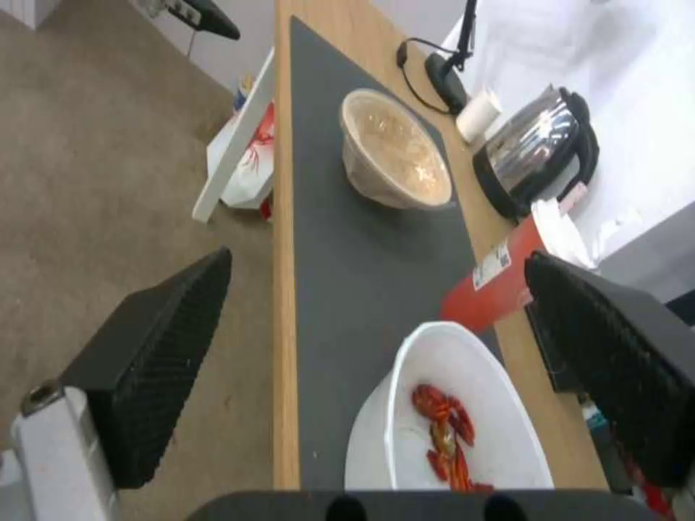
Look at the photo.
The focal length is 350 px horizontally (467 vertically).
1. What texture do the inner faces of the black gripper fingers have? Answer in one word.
Ridged
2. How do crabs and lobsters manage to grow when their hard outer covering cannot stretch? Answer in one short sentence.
They molt, shedding the old covering and forming a bigger one.
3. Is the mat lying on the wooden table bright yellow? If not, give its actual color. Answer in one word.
Gray
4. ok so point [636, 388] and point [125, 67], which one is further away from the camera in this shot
Farther: point [125, 67]
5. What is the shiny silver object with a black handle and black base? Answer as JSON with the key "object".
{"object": "kettle"}
